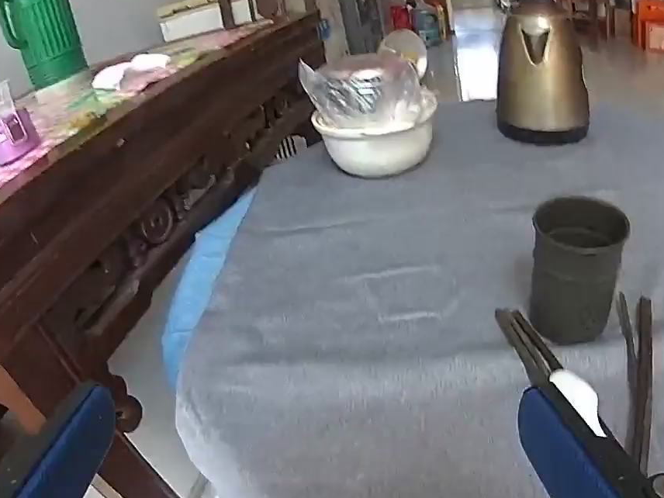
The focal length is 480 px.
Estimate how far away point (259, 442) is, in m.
0.326
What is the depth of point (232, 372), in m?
0.393
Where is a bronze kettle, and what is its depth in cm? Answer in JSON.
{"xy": [540, 96], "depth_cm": 60.3}
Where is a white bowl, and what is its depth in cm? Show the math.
Pixel: (372, 156)
Endpoints: (326, 149), (432, 129)
Span in pixels = √((432 − 326)² + (149 − 129)²) = 108 px
Actual span ≈ 15.2 cm
Depth = focal length × actual span / span in pixels = 480 × 15.2 / 108 = 67.6 cm
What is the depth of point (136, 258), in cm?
56.1
